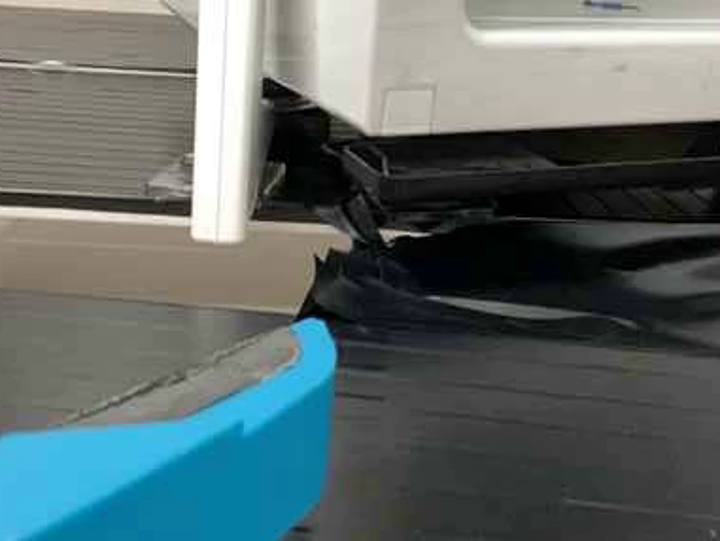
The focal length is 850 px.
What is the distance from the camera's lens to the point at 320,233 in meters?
0.34

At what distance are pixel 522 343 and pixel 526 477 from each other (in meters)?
0.07

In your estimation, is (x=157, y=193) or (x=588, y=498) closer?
(x=588, y=498)

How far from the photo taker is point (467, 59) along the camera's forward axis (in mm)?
294

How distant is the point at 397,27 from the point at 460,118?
0.04 metres

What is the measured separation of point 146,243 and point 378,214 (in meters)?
0.11

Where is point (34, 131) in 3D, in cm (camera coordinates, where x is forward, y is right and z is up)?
(46.5, -18.1, 7.7)

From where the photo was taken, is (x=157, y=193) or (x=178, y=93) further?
(x=178, y=93)

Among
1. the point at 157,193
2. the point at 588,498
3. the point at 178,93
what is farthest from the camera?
the point at 178,93

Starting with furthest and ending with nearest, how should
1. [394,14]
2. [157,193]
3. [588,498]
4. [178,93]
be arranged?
[178,93] → [157,193] → [394,14] → [588,498]

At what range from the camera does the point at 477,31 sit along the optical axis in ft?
0.96

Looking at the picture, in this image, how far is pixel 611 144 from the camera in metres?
0.35

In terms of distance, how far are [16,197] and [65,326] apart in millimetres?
127

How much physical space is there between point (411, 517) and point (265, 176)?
19.1cm

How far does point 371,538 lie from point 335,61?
0.17 metres

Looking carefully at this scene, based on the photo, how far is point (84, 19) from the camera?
2.748 ft

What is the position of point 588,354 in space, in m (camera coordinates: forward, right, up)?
(0.279, 0.073, -0.027)

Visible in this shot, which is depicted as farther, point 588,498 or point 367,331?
point 367,331

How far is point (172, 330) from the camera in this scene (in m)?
0.27

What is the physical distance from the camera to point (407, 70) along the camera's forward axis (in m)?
0.29

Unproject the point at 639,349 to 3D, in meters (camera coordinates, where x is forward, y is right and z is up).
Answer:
(0.288, 0.092, -0.026)

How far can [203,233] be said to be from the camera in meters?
0.31

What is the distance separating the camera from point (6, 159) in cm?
41.1
